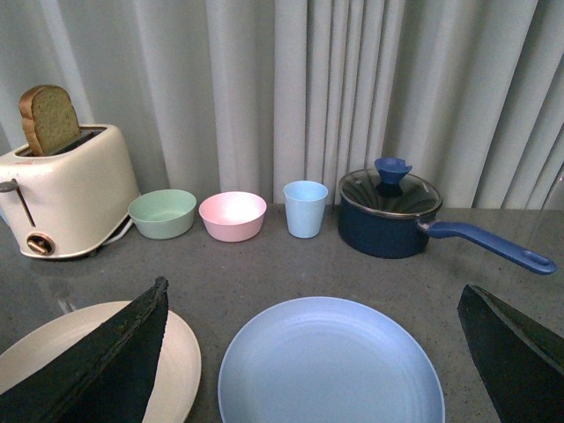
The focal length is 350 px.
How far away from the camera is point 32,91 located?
0.521 metres

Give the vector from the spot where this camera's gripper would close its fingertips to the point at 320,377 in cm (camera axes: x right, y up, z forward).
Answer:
(3.3, -15.3, 27.9)

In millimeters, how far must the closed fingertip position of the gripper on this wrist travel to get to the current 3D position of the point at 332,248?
497

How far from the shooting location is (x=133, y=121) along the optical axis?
0.682 meters

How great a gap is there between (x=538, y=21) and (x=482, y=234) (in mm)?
363

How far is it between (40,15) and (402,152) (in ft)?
2.204

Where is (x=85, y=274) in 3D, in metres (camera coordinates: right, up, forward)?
(-0.298, -0.089, 0.528)

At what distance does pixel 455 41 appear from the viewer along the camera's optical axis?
21.81 inches

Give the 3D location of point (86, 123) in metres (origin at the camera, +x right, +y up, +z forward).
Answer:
(-0.365, 0.172, 0.649)

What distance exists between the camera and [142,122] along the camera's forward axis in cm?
68.5

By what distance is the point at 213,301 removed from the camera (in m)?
0.483

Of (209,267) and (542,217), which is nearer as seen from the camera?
(209,267)

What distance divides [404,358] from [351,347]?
2.33 inches

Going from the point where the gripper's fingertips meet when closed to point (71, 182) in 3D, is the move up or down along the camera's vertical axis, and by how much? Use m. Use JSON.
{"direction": "up", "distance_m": 0.070}

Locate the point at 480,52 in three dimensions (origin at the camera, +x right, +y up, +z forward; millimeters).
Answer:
(331, 273, 580)

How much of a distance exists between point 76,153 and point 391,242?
49.7 cm

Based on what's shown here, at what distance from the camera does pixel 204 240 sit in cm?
60.9

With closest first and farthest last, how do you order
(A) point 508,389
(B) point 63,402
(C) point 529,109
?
(B) point 63,402 → (A) point 508,389 → (C) point 529,109

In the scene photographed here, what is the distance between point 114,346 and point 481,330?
8.8 centimetres

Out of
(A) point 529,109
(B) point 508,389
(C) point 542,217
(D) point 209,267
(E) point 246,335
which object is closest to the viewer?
(B) point 508,389

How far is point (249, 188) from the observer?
703 millimetres

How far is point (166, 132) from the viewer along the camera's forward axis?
2.130ft

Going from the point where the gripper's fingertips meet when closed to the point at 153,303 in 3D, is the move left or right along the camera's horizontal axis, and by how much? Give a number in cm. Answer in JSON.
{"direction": "left", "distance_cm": 4.1}

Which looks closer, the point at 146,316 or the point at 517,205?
the point at 146,316

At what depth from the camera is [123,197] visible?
0.637 m

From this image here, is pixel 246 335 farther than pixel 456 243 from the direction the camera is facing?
No

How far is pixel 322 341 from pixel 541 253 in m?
0.433
